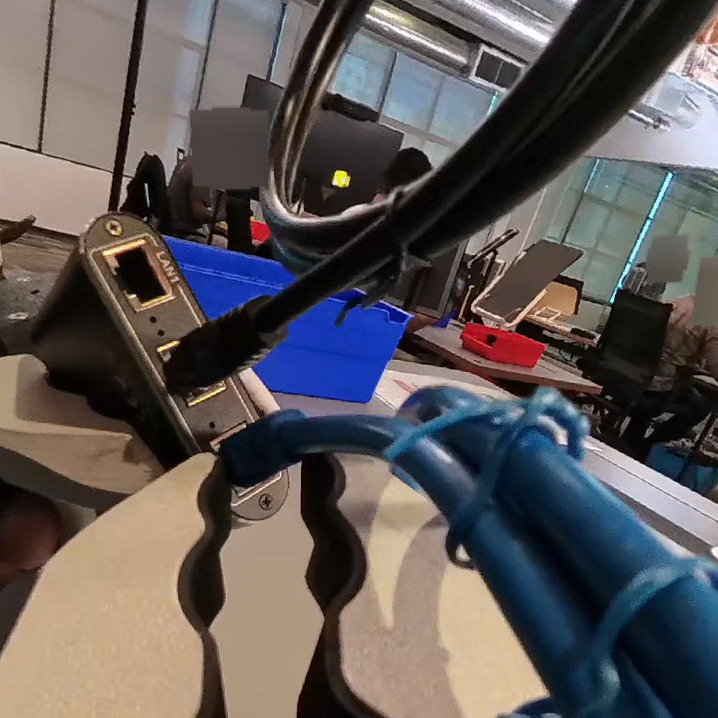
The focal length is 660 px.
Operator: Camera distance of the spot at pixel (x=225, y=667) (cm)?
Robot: 24.9
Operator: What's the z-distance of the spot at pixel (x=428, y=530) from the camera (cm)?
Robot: 10.1
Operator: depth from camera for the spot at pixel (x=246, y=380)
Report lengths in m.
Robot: 0.174
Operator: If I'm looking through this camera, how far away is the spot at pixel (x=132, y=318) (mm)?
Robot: 150
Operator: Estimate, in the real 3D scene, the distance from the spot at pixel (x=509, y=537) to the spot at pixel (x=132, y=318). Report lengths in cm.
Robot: 11.0
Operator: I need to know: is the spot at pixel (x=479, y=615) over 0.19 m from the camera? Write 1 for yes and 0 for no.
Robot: 0
